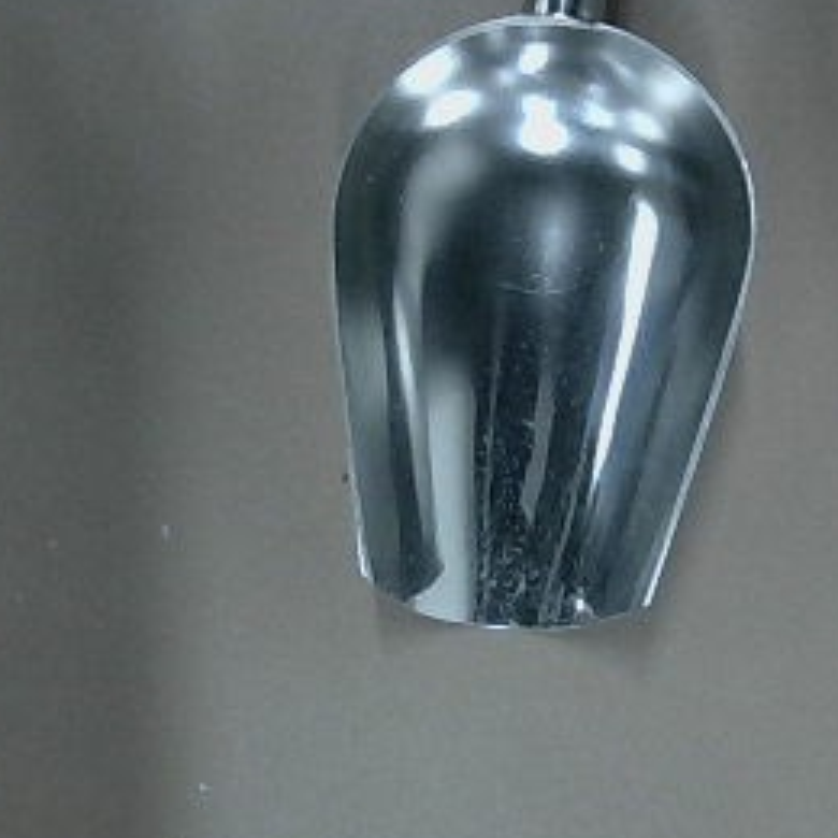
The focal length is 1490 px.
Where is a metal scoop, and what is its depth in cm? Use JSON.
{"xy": [543, 191], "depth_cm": 33.8}
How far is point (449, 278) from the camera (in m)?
0.341
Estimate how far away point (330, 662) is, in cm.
37.0
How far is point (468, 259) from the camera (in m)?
0.340
